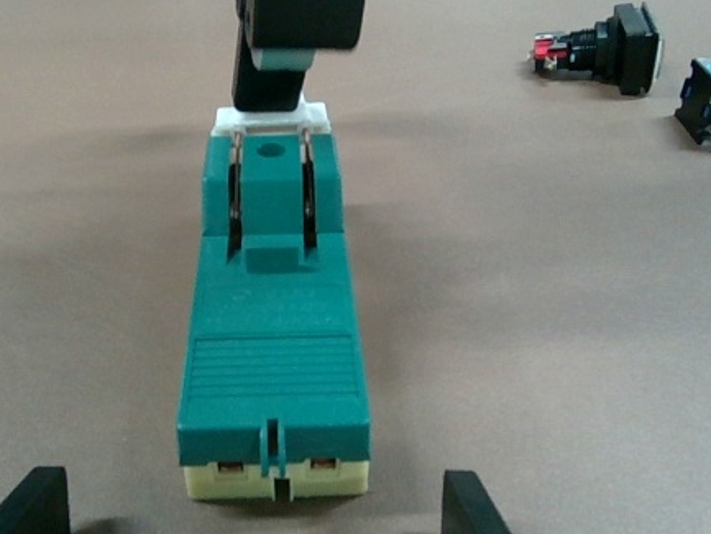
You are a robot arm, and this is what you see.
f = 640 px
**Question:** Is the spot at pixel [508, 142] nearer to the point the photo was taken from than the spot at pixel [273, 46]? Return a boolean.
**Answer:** false

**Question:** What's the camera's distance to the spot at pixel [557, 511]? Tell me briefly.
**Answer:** Approximately 15.5 cm.

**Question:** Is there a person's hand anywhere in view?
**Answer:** No, none is visible.

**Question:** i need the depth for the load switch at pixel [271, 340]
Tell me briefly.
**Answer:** Somewhere near 15.3 cm.

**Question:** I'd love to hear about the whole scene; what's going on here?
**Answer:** A teal electrical switch with a cream-coloured base and a raised black handle lies on a plain brownish-grey surface. Towards the upper right is a black part with a bit of red at one end, and another dark part is cut off by the right edge. Two dark gripper fingers poke in at the bottom corners.

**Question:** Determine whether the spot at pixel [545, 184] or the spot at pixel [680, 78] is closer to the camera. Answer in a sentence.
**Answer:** Pretty sure it's the spot at pixel [545, 184].

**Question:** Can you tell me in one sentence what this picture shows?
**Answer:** A teal switch with a black handle stands out on a plain brownish surface, with smaller black parts off to one side.

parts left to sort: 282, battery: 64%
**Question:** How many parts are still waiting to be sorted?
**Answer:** 282 parts

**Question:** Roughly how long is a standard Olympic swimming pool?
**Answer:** An Olympic swimming pool is 50 metres long.

